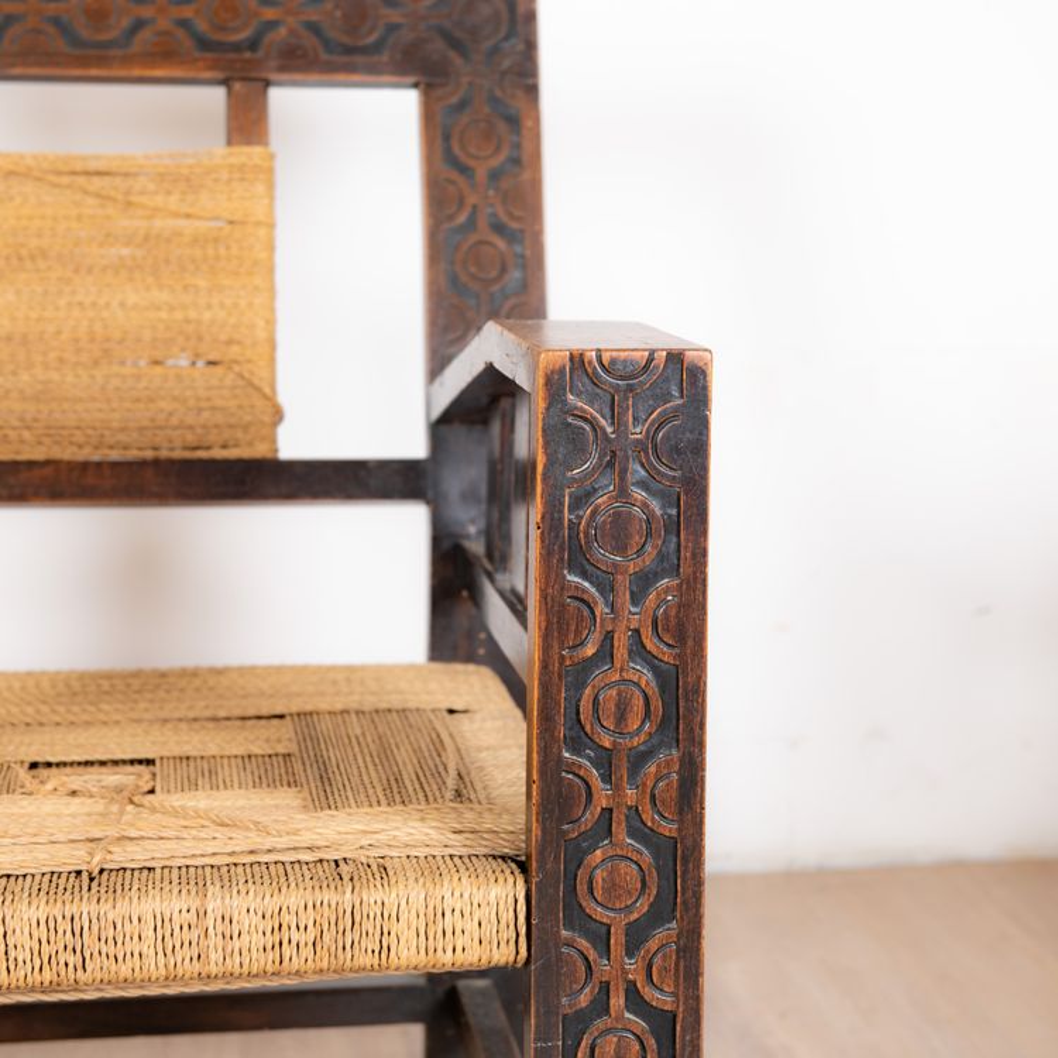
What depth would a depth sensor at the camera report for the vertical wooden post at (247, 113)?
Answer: 5.5 feet
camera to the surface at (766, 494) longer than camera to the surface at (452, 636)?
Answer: yep
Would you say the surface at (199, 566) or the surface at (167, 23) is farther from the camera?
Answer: the surface at (199, 566)
